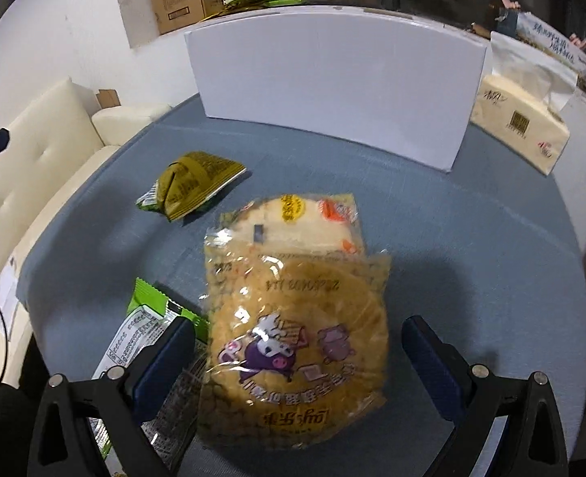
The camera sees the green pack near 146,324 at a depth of 11.0 cm.
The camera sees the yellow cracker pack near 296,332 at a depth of 8.9 cm.
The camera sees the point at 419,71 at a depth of 13.1 cm.
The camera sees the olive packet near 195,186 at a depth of 15.9 cm.
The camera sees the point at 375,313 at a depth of 9.3 cm.
